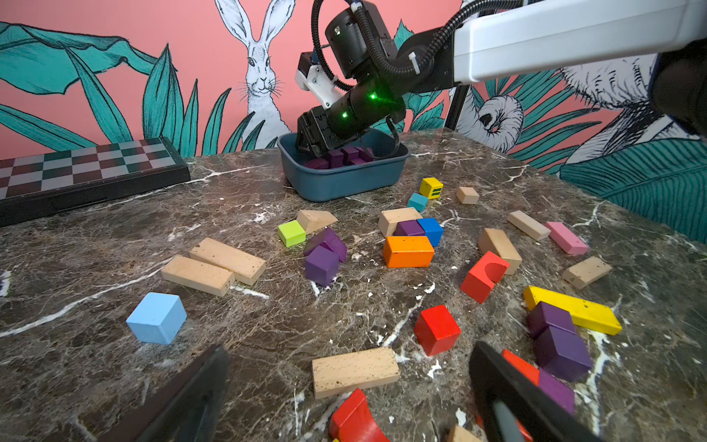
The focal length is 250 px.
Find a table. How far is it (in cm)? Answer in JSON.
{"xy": [619, 390], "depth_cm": 23.7}
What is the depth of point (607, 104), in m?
0.569
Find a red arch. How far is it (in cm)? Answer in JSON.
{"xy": [355, 417], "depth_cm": 17.8}
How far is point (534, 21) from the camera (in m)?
0.218
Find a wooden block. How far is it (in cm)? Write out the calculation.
Location: (353, 371)
Endpoints: (313, 380), (397, 364)
Apparent span = sqrt((397 - 313)^2 + (380 - 364)^2) = 86 px
Physical span: about 7.5 cm
Depth = focal length * physical span / apparent span = 250 * 7.5 / 86 = 21.8 cm
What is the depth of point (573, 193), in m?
0.556
